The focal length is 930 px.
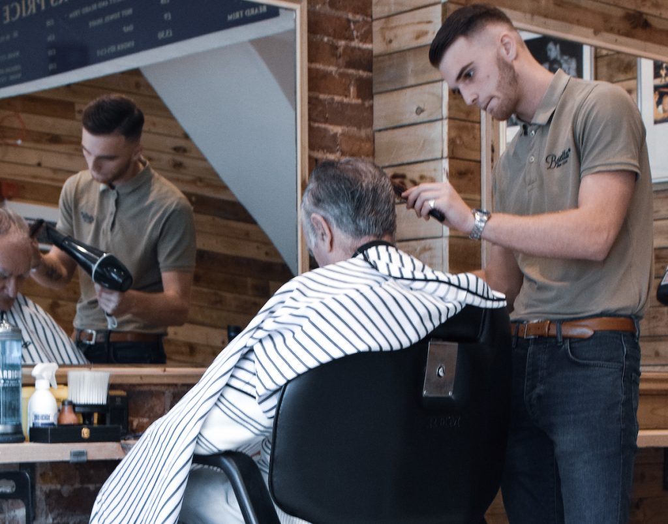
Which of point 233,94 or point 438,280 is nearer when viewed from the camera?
point 438,280

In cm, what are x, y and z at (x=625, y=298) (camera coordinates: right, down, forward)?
(65, 8, 206)

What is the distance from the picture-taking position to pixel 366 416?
5.22 ft

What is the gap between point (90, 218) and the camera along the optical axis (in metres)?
2.70

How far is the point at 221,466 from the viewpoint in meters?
1.64

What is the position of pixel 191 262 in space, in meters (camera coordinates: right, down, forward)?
(-0.44, 0.00, 2.87)

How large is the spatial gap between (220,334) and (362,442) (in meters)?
1.37

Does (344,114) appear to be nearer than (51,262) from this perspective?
No

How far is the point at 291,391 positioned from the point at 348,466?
6.4 inches

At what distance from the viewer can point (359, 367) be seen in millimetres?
1604

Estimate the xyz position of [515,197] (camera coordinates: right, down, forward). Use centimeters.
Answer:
(45, -16, 231)

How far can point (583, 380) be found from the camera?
2.04m

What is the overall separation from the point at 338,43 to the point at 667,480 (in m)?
2.28

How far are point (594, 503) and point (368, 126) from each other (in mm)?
1763

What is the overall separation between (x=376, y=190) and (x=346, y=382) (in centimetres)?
49

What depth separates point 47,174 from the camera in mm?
2654

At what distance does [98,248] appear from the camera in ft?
8.86

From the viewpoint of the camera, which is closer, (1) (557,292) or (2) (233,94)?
(1) (557,292)

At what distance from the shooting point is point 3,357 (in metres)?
2.33

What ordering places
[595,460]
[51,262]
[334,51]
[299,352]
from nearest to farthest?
[299,352] < [595,460] < [51,262] < [334,51]

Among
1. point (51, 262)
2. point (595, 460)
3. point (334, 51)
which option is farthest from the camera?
point (334, 51)

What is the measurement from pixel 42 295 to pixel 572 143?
149cm

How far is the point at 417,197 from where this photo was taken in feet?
6.98
